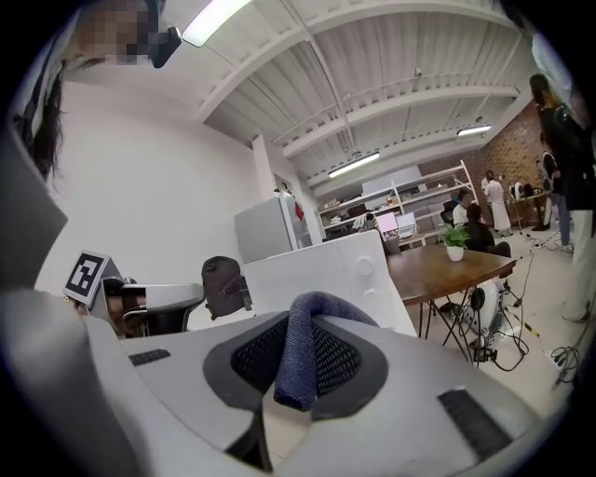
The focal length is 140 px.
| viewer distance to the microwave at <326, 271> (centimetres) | 34 |
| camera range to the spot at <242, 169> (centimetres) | 165 |
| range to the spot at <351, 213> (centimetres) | 439 |
